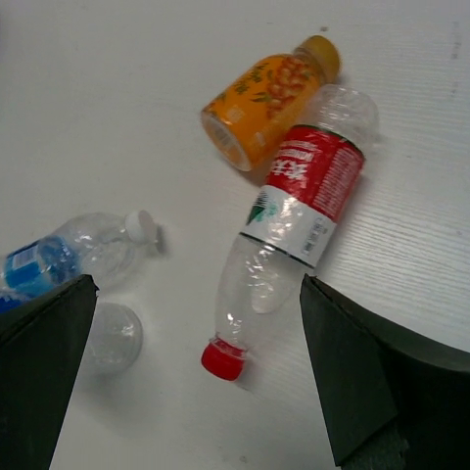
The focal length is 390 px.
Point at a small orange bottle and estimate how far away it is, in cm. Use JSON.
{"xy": [247, 121], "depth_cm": 28.5}
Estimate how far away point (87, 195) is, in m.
0.425
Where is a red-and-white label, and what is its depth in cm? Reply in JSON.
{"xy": [316, 166], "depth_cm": 26.4}
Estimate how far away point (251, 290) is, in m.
0.279
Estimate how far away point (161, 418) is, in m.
0.336
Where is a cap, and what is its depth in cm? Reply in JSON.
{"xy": [316, 46], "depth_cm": 30.7}
